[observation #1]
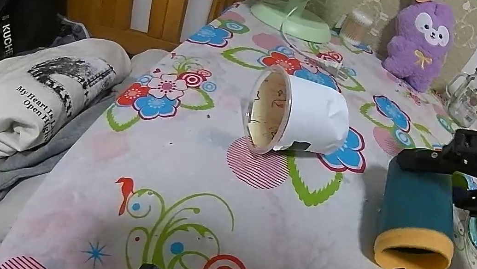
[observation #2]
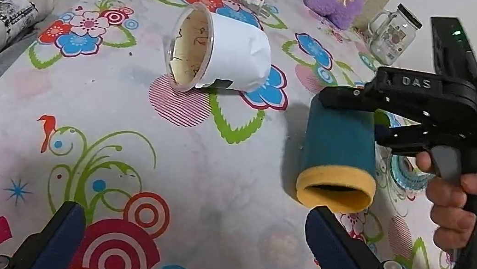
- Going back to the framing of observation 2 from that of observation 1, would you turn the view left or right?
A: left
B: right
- B
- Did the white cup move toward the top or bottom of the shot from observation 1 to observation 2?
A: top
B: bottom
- A
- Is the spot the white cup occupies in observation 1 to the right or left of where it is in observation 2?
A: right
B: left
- A
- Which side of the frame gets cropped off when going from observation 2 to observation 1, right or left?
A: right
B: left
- A
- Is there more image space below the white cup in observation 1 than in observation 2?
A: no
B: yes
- A
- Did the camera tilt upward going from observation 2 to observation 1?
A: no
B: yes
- B
